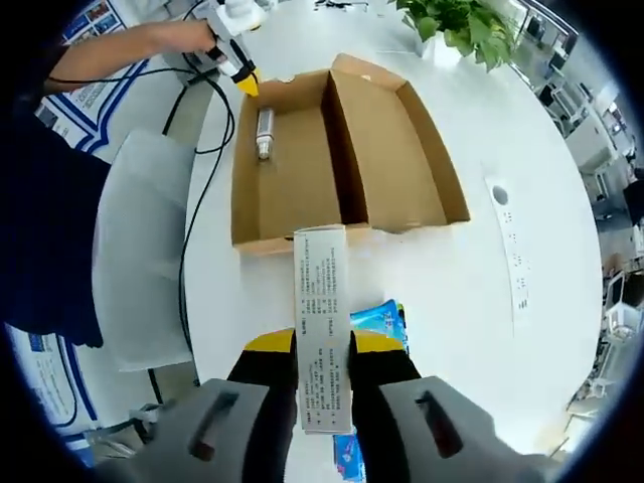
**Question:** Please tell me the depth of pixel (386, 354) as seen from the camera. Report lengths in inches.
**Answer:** 3.1

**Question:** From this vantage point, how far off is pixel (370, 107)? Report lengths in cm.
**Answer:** 28.2

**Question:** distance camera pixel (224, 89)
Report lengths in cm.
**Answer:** 42.6

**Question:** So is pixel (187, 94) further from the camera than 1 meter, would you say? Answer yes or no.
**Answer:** yes

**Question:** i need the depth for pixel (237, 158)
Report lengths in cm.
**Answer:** 25.9

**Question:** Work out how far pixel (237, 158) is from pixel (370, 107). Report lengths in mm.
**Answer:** 216

